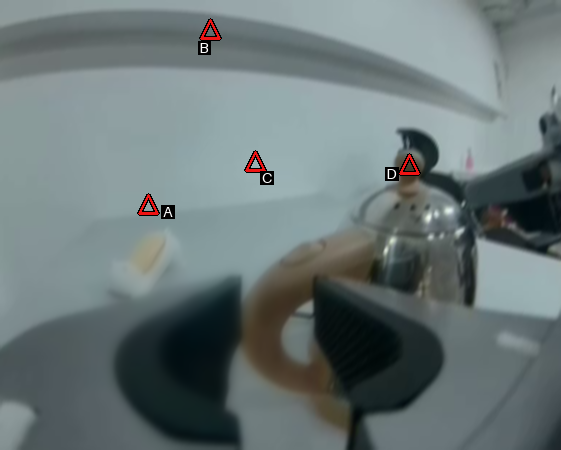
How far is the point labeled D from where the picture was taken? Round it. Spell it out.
Fourteen centimetres.
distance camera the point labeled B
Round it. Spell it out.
Fifty-six centimetres.
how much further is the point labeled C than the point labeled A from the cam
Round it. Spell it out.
Twelve centimetres.
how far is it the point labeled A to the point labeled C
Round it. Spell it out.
Forty-six centimetres.
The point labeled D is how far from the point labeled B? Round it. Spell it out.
Eighty-six centimetres.
